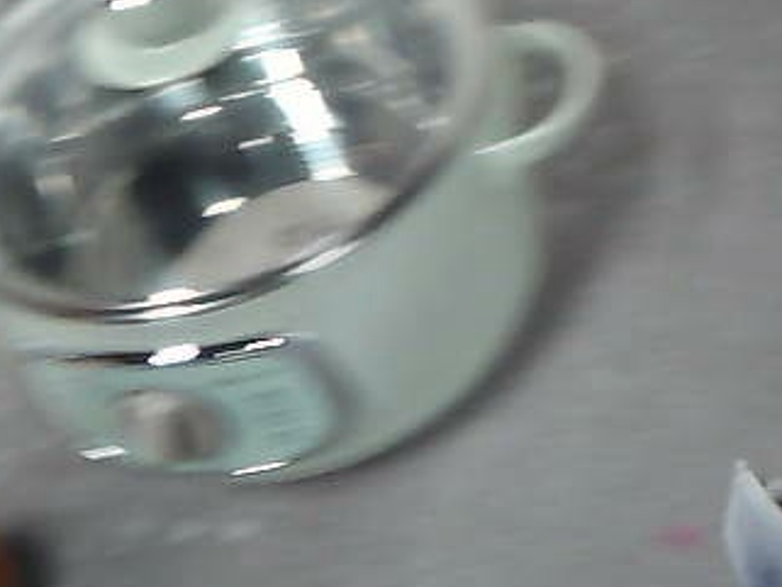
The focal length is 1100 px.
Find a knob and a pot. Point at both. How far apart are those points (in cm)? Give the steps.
Knob: pixel (166, 425), depth ≈ 38.8 cm
Pot: pixel (220, 176), depth ≈ 54.2 cm
Offset across the image ≈ 10.4 cm
Depth offset = 54.2 - 38.8 = 15.4 cm
Total distance = sqrt(offset across the image^2 + depth offset^2) = sqrt(10.4^2 + 15.4^2) = 18.6 cm
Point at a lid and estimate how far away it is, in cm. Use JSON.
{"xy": [193, 115], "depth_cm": 51.9}
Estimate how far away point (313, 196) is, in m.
0.543
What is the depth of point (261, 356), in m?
0.371
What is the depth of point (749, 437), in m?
0.429
